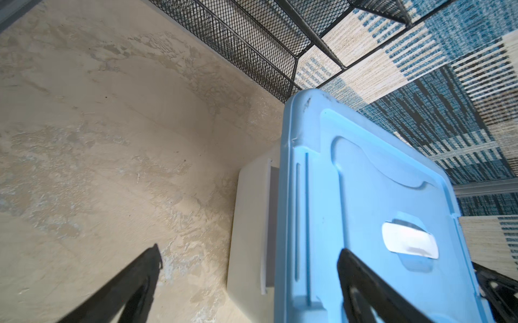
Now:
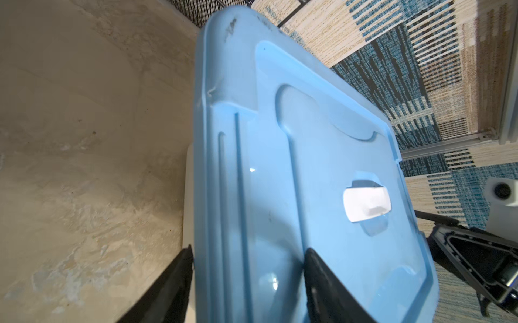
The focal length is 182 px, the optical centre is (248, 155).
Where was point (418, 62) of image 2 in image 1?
[470, 97]
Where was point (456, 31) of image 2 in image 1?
[512, 69]
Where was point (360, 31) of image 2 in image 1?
[401, 72]
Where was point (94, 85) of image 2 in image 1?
[186, 127]
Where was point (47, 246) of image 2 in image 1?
[156, 238]
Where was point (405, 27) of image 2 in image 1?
[451, 67]
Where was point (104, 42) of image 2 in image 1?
[193, 96]
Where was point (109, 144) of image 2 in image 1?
[193, 169]
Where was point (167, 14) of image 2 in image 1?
[232, 69]
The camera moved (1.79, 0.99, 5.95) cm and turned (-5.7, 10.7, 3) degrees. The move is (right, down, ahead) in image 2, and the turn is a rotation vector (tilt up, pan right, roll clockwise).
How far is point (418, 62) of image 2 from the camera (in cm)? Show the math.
Same point in image 1: (470, 97)
Lens distortion: small, but non-square pixels can throw off triangulation
Depth ≈ 40.0 cm
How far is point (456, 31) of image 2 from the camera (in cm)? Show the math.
Same point in image 1: (512, 69)
Lens distortion: small, but non-square pixels can throw off triangulation
Depth ≈ 33.7 cm
